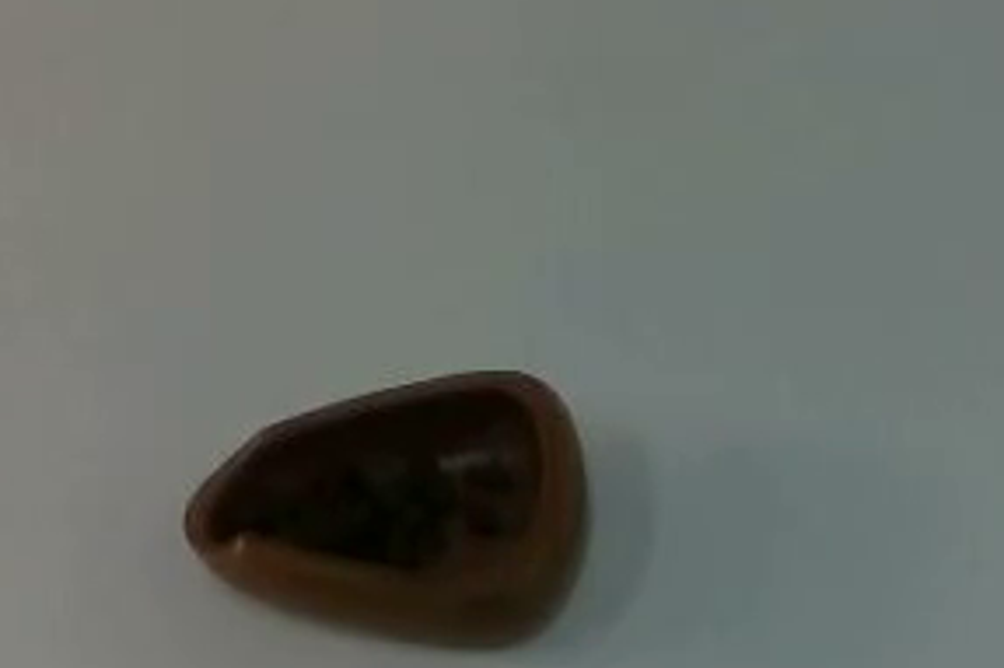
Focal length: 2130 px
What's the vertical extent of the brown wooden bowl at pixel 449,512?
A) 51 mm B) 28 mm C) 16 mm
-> B)
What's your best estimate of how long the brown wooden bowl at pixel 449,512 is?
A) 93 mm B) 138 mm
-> A)
